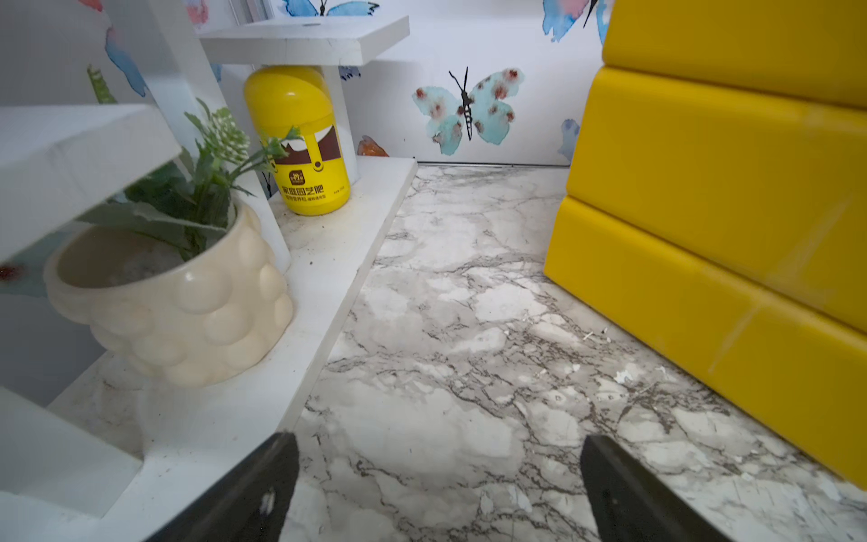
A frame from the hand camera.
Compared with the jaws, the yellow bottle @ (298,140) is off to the left.
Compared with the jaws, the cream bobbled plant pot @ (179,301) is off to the left.
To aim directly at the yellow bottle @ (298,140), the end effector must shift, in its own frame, up.
